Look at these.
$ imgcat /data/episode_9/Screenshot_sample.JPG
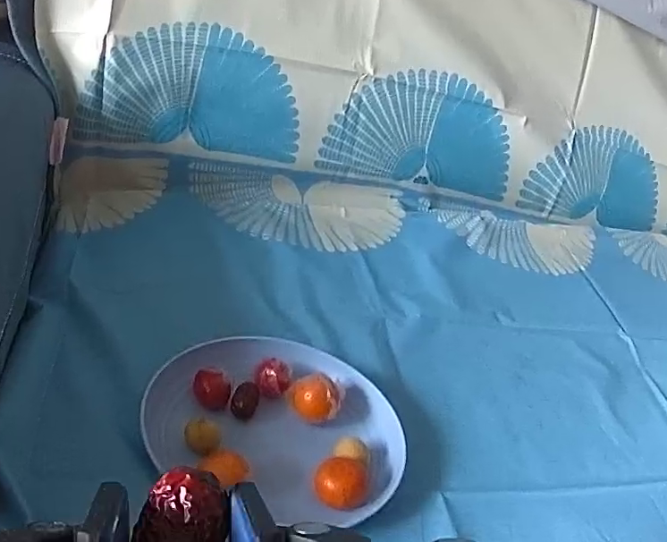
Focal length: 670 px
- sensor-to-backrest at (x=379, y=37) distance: 31 inches
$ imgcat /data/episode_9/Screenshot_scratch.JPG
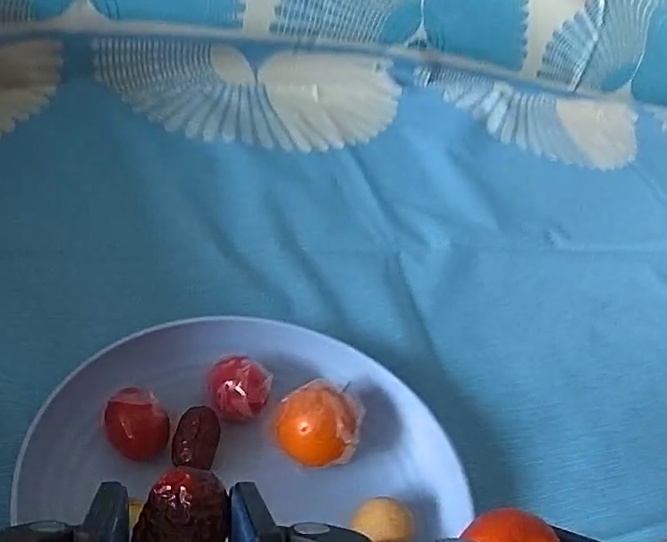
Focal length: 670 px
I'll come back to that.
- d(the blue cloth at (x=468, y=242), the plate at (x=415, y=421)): 7 inches
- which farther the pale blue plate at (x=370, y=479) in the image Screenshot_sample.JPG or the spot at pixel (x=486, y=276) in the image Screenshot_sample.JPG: The spot at pixel (x=486, y=276) in the image Screenshot_sample.JPG
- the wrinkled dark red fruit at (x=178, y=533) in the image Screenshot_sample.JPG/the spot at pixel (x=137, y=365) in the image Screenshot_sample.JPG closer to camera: The wrinkled dark red fruit at (x=178, y=533) in the image Screenshot_sample.JPG
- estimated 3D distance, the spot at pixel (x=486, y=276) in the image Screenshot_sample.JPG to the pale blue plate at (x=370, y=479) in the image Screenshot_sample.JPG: 15 inches
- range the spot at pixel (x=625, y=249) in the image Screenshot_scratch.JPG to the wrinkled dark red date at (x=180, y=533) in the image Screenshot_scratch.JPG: 19 inches
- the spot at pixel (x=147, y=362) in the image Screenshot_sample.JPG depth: 21 inches
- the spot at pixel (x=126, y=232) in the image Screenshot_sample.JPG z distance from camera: 27 inches
